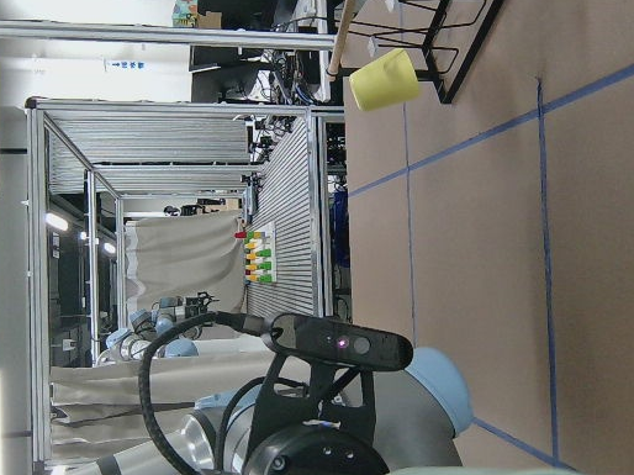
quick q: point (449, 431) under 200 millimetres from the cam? nope
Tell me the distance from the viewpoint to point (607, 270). around 562 millimetres
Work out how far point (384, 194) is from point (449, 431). around 779 millimetres
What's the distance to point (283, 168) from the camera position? around 2650 millimetres
